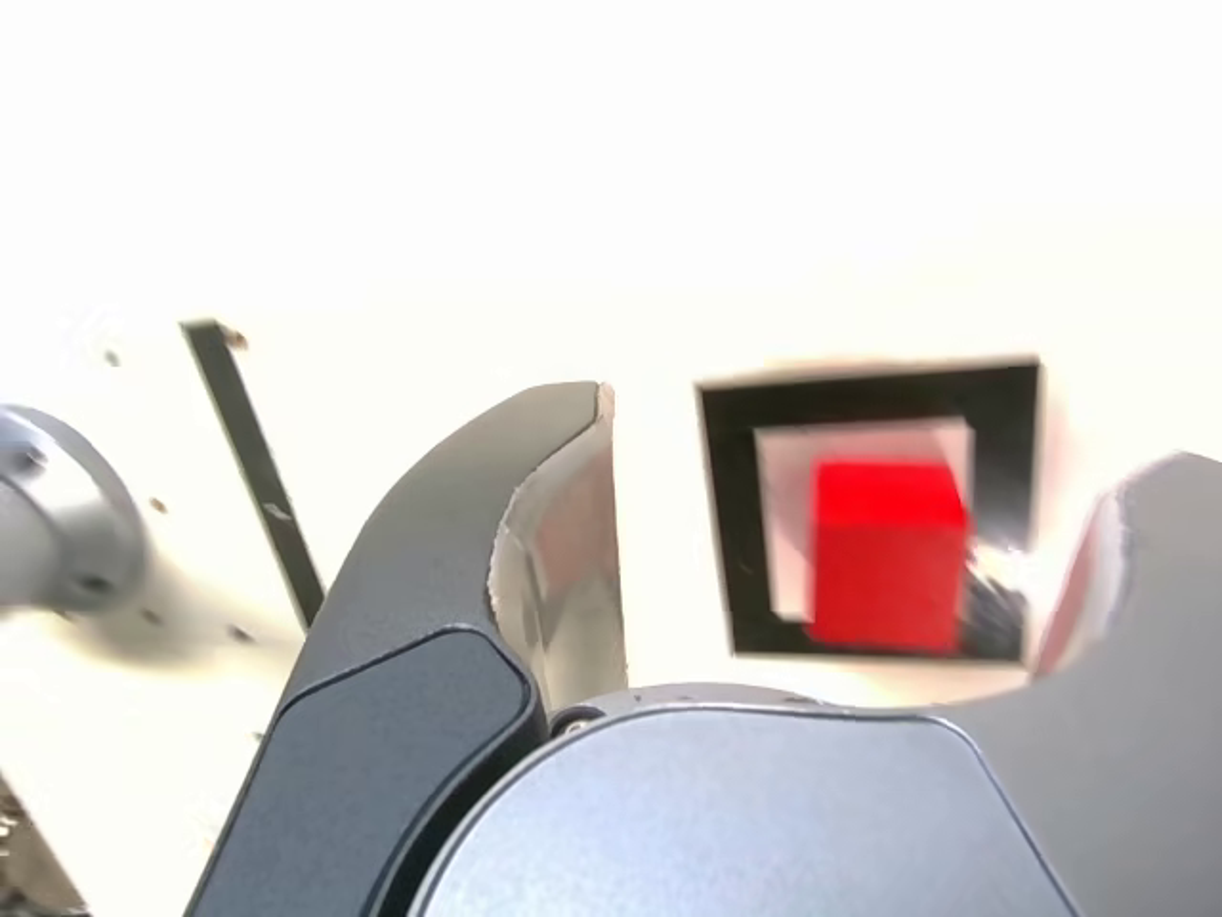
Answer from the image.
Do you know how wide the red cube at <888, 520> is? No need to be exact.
In reality, the red cube at <888, 520> is 4 cm wide.

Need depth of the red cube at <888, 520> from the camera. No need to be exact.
In camera coordinates, the red cube at <888, 520> has a depth of 20 cm.

